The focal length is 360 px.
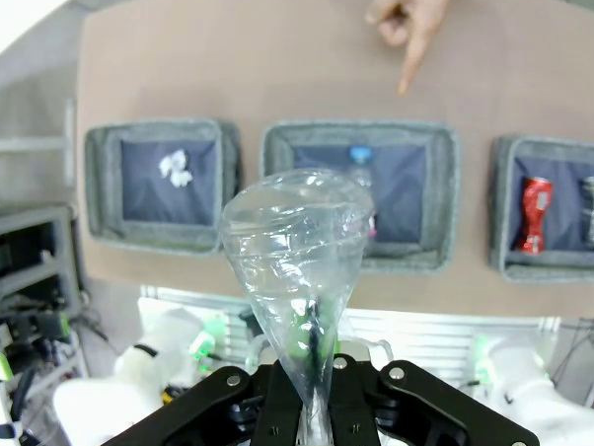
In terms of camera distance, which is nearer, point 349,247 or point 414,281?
point 349,247

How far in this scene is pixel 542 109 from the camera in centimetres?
49.8

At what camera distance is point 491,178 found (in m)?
0.536

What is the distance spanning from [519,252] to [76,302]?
2.042 metres

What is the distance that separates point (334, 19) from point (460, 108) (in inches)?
10.06

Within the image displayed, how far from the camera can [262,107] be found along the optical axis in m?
0.591

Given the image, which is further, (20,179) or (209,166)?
(20,179)

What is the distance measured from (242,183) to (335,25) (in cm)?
31.7

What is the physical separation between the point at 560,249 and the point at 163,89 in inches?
31.02

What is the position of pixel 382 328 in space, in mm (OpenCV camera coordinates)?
(192, 235, 774)

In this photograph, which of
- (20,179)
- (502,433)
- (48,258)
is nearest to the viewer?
(502,433)

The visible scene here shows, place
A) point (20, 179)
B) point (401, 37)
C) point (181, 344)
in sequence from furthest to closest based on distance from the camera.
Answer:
point (20, 179), point (181, 344), point (401, 37)

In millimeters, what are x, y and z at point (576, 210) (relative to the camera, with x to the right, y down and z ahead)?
(499, -26, 507)

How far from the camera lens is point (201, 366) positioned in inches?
31.92

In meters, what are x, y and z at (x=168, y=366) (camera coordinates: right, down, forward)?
(-0.275, 0.305, 0.696)

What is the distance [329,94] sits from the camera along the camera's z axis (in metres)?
0.567

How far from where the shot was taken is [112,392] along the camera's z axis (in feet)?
1.735

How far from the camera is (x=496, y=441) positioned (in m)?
0.069

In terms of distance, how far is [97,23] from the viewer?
24.27 inches

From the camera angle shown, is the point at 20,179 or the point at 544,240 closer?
the point at 544,240

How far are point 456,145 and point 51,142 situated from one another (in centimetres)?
189.1

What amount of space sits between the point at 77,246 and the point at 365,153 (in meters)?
1.841

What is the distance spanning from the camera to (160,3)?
586 mm
